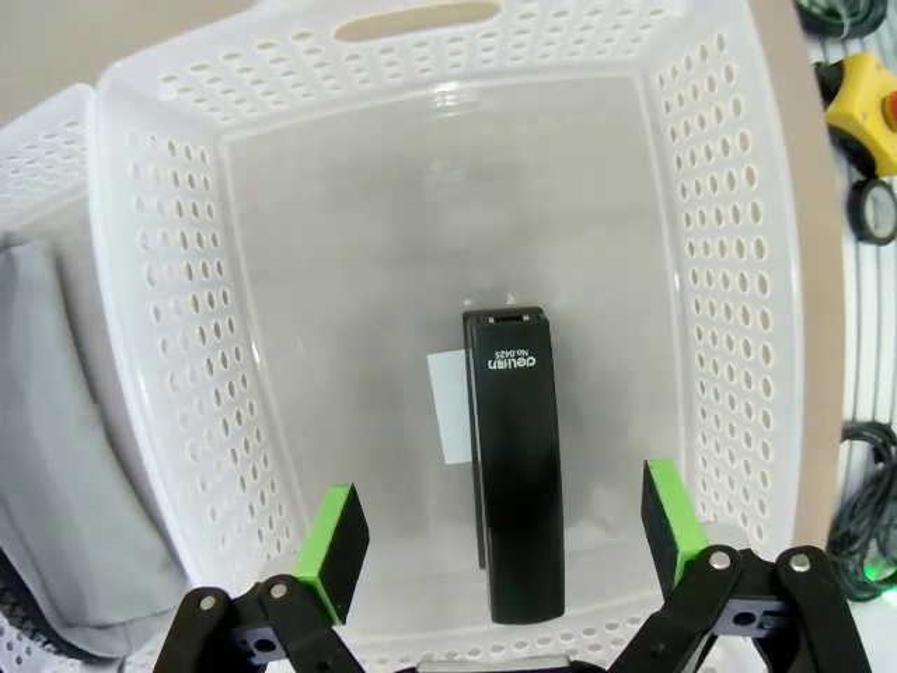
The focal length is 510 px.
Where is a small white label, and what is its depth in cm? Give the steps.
Location: (452, 407)
Endpoints: (445, 351), (461, 463)
Size in pixels = √((461 - 445)² + (463 - 351)²) = 113 px
True size ≈ 5.0 cm
Distance from the camera = focal length × true size / size in pixels = 510 × 5.0 / 113 = 22.6 cm
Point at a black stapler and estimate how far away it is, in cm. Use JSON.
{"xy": [515, 470], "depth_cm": 17.1}
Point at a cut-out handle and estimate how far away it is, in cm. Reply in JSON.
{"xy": [416, 21], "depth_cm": 14.1}
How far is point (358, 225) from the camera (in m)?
0.200
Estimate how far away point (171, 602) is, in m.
0.215
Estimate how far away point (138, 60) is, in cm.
11.8
